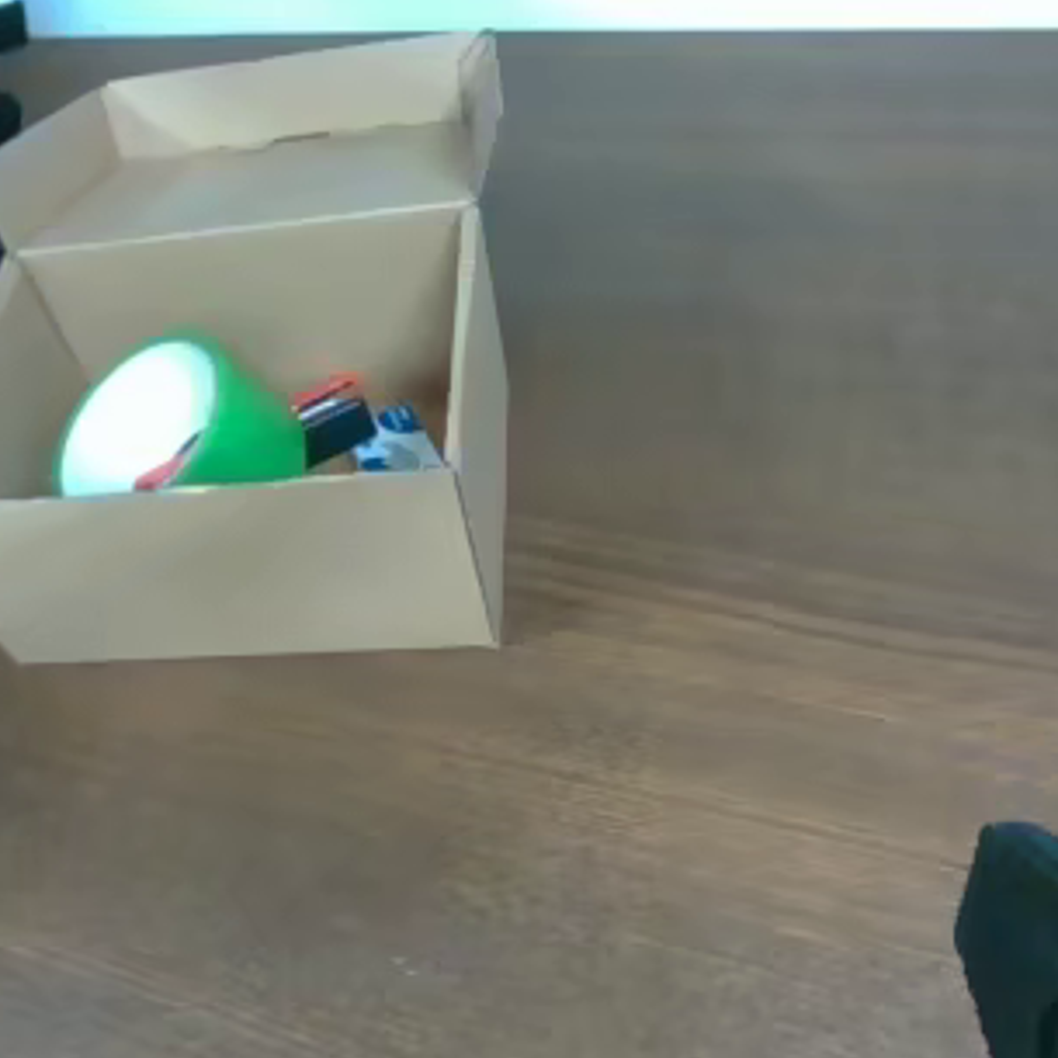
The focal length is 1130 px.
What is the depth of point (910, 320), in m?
0.485
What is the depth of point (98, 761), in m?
0.408
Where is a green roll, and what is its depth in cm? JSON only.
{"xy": [175, 404], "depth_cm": 42.2}
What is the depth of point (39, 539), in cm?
38.3
